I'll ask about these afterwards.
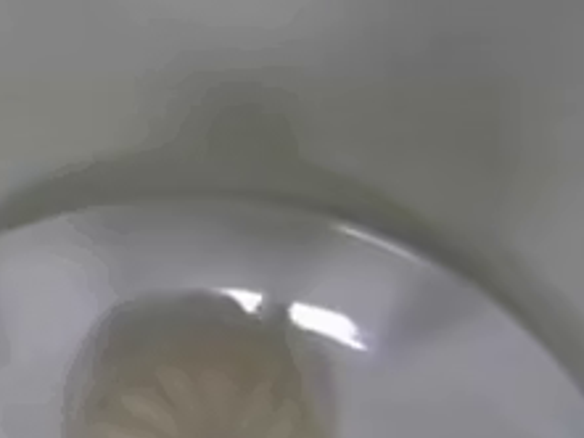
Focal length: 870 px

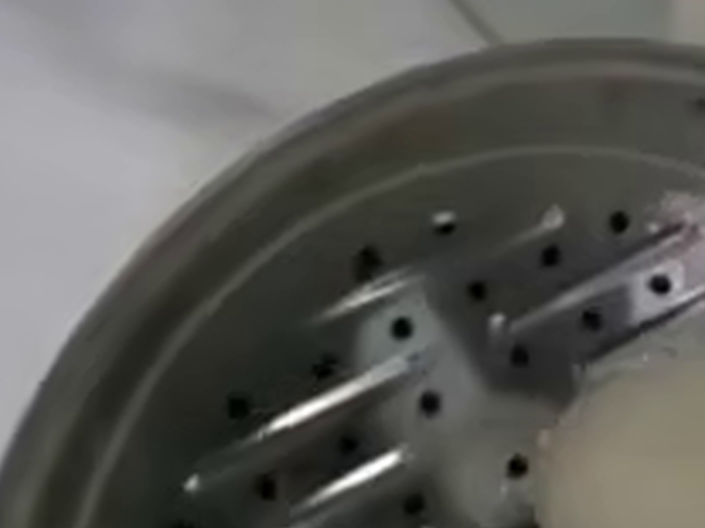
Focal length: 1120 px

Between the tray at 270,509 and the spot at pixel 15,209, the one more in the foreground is the tray at 270,509.
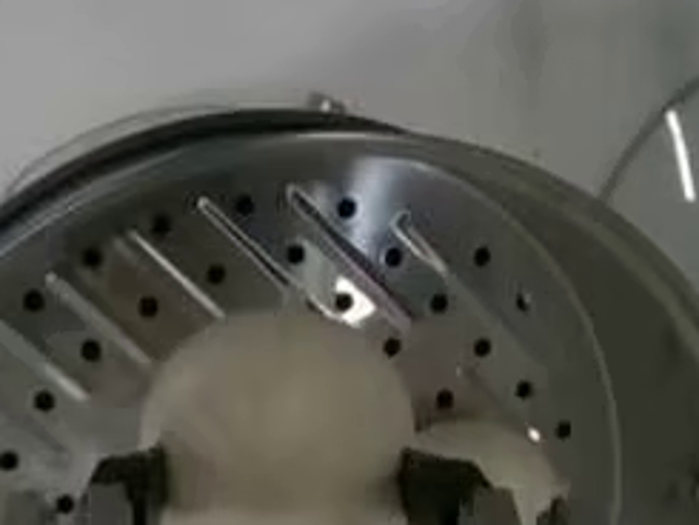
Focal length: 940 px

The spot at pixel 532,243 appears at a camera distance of 33.7 cm.
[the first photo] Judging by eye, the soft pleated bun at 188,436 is 27.7 cm from the camera.
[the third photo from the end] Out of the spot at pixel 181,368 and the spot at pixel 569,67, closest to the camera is the spot at pixel 181,368.
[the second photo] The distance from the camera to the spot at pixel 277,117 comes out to 49.8 cm.
